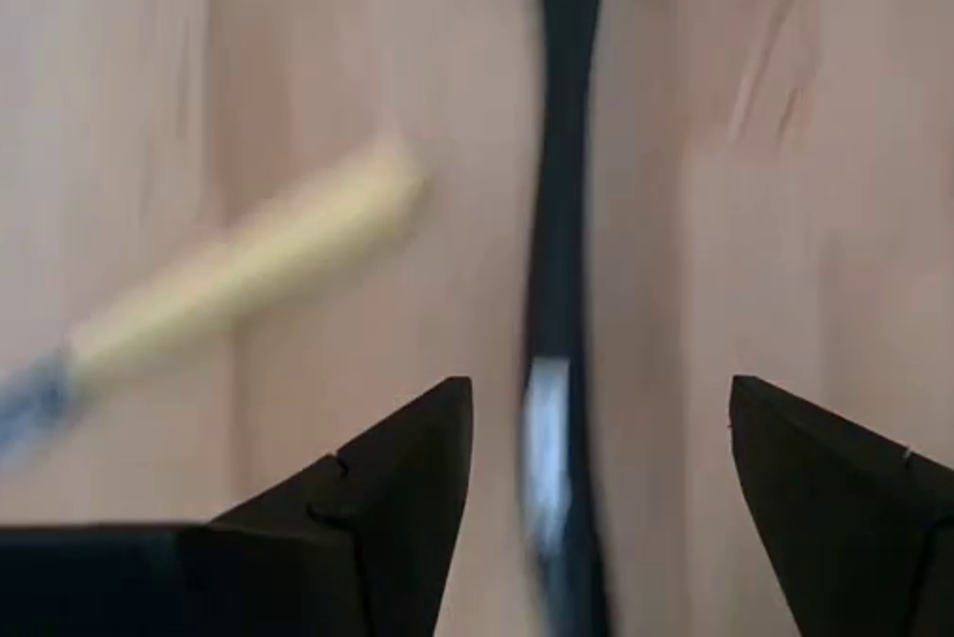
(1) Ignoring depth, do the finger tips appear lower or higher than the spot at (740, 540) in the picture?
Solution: In the picture, the finger tips appear higher than the spot at (740, 540).
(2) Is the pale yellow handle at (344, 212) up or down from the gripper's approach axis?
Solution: Move up.
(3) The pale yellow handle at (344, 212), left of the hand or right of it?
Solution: Left!
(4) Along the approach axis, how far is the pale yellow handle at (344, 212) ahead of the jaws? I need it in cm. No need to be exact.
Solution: Estimated 7 cm.
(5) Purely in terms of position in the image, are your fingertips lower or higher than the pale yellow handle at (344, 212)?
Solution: The fingertips are lower in the image.
